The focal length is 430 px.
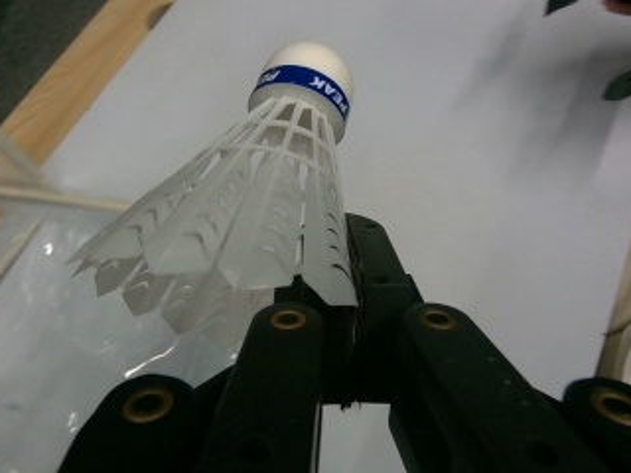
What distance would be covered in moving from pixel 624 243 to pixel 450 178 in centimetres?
14.5

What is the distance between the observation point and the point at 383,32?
0.44m

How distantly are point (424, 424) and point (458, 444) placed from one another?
0.042 ft

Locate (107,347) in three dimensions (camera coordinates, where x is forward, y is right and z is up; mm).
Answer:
(330, -164, -88)

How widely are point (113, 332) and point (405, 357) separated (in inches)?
12.65

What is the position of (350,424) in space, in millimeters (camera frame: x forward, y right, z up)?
(308, 24, -136)

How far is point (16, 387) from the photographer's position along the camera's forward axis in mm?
320

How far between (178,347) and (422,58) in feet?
1.16

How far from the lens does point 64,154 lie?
15.68 inches

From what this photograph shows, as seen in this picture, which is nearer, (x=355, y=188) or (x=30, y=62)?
(x=355, y=188)

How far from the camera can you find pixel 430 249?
1.167ft

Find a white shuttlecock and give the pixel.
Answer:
(261,211)

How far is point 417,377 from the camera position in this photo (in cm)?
6.7

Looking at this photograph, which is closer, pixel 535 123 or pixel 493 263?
pixel 493 263

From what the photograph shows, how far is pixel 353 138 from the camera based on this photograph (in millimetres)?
397

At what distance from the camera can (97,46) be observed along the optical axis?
47.8 cm

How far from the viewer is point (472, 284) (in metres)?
0.34
